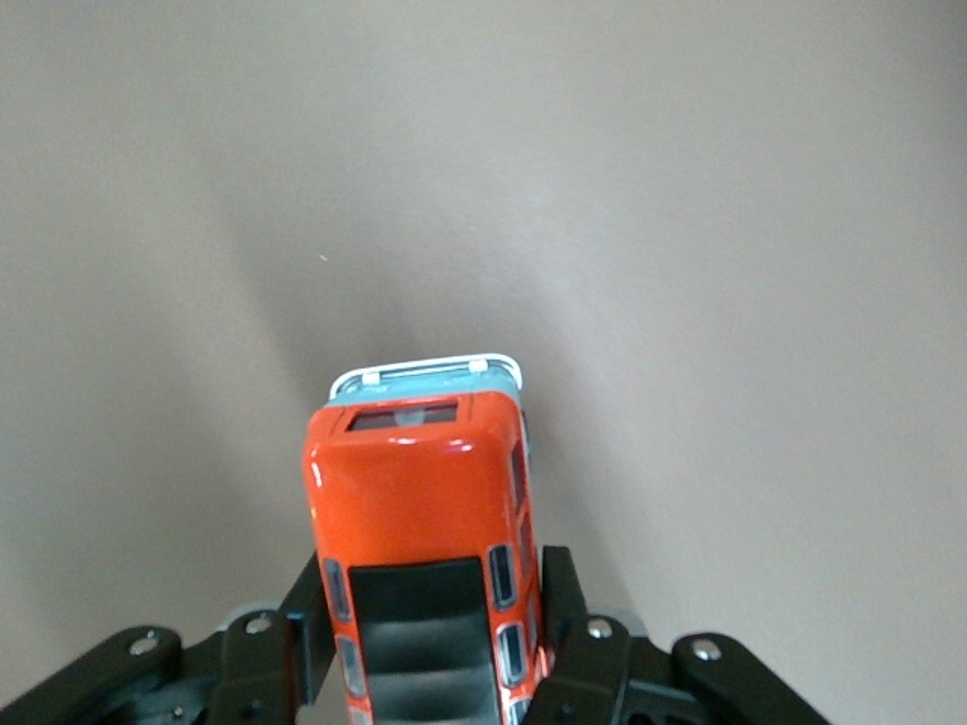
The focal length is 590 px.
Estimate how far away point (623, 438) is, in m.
0.258
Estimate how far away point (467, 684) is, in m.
0.126
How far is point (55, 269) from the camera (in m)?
0.260
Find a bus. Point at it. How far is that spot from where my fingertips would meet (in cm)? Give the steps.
Where the fingertips would meet: at (448, 577), depth ≈ 16.4 cm
Bus: at (417, 449), depth ≈ 11.9 cm
Forward = object depth − fingertip depth = 11.9 − 16.4 = -4.5 cm
Right of the fingertips ≈ -0.3 cm
Down from the fingertips ≈ -4.3 cm
Straight-line distance = √(forward² + right² + down²) = √((-4.5)² + (-0.3)² + (-4.3)²) = 6.2 cm
